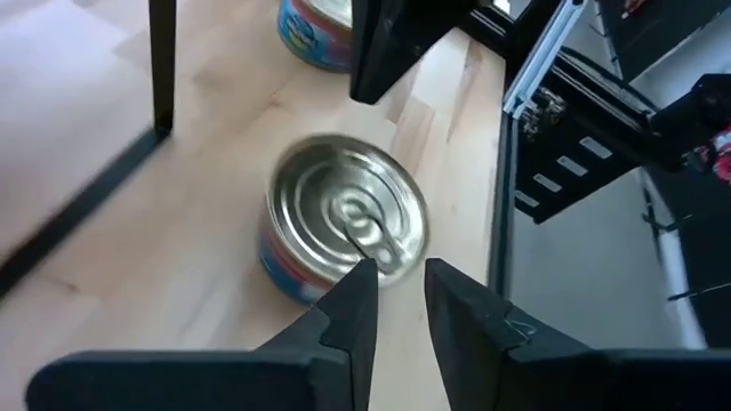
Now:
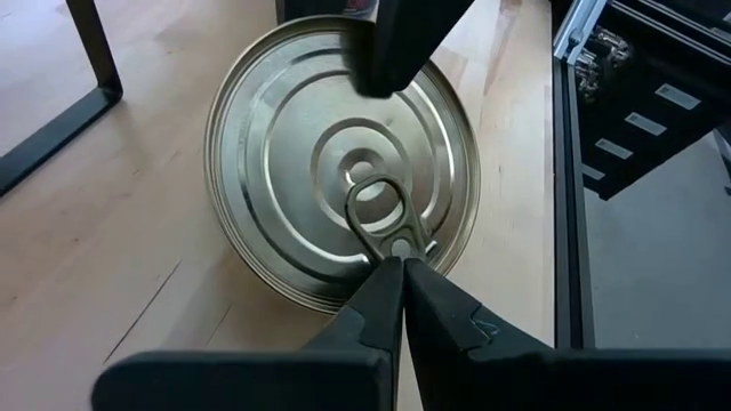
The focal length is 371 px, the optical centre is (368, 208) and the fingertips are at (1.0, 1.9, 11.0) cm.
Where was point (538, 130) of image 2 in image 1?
[484, 174]
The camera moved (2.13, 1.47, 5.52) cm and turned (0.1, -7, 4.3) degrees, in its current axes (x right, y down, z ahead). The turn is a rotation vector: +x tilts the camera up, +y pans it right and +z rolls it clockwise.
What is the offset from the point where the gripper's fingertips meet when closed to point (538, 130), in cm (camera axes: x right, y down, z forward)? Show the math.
Match in image 1: (484, 174)
Lens distortion: small
Without the rotation = (484, 174) rotated by (-0.1, 7, -4.3) degrees = (533, 162)
Disparity in y = 162 - 130 = 32 px
Pixels from centre = 162 - 208 = -46 px
Depth = (focal length · move down - pixels from centre · move ahead) / disparity = (371 · 1.47 - (-46) · 5.52) / 32 = (545.37 - (-253.92)) / 32 = 799.29 / 32 = 25.0 cm
Right of the camera = (x - centre x) · depth / focal length = (538 - 368) · 25.0 / 371 = 11.5 cm
Down from the camera = (y - centre y) · depth / focal length = (130 - 208) · 25.0 / 371 = -5.3 cm
From the fingertips = (right, down, depth) - fingertips = (11.5, -5.3, 25.0) - (1.0, 1.9, 11.0) = (10.5, -7.2, 14.0) cm
Is that point where the fingertips would close? no
